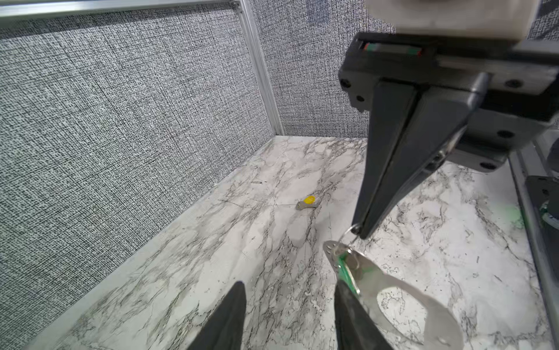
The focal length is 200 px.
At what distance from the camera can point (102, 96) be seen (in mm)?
445

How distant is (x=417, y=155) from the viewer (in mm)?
95

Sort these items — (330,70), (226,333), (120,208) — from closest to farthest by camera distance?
(226,333), (120,208), (330,70)

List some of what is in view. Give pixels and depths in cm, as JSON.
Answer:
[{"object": "woven grey wall panel", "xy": [120, 106], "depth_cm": 47.5}, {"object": "yellow-tagged key", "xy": [307, 202], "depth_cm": 46.7}]

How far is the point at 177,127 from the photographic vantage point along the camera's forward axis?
1.915 ft

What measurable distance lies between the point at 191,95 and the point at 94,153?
11.14 inches

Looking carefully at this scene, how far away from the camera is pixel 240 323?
8.6cm

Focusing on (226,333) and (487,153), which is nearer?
(226,333)

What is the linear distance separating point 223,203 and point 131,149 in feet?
0.873

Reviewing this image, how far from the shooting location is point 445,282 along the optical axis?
0.271 meters

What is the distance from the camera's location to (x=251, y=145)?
32.13 inches

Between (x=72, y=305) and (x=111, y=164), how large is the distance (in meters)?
0.307

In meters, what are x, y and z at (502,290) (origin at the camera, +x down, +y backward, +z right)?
(0.132, -0.247, 0.273)

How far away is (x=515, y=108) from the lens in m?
0.093

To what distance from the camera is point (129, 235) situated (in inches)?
20.37

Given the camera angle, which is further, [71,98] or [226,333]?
[71,98]

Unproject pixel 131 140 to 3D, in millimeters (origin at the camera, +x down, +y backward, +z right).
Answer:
(-96, -500, -404)

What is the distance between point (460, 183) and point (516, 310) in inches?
9.14
